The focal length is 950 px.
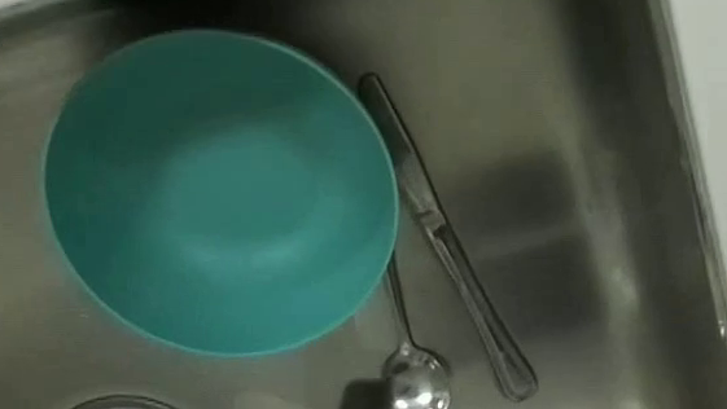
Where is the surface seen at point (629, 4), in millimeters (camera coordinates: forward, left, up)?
(420, -117, 88)

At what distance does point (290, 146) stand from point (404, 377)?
0.15 metres

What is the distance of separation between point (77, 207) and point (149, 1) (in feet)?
0.37

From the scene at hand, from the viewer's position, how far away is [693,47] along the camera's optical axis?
0.38m

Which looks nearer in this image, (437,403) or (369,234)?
(369,234)

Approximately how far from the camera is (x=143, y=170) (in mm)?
544

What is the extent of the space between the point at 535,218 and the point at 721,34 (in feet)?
0.64

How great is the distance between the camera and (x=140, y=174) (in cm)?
54.4

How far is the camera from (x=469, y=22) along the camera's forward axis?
0.51 meters

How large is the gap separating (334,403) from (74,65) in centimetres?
24.7

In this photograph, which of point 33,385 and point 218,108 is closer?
point 218,108

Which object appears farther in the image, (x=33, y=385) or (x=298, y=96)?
(x=33, y=385)

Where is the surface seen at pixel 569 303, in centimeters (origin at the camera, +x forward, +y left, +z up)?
(56.4, -12.5, -6.0)

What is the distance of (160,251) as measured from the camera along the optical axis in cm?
55.6

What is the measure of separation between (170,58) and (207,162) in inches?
2.89

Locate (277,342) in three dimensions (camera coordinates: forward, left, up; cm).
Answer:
(52.2, 4.6, -7.6)

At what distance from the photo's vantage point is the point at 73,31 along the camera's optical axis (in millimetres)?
525

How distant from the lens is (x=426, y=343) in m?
0.58

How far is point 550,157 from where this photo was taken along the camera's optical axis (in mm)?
535

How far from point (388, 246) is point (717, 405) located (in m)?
0.19

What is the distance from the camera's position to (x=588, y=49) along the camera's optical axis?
1.627ft
